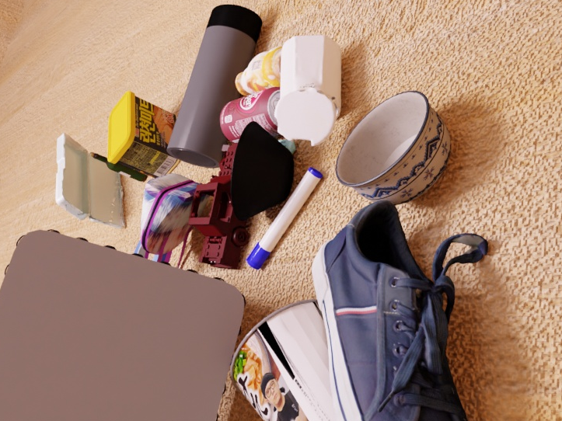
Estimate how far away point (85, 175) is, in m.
1.28
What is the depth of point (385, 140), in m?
0.66
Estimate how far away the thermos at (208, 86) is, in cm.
108.4
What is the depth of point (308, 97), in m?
0.82
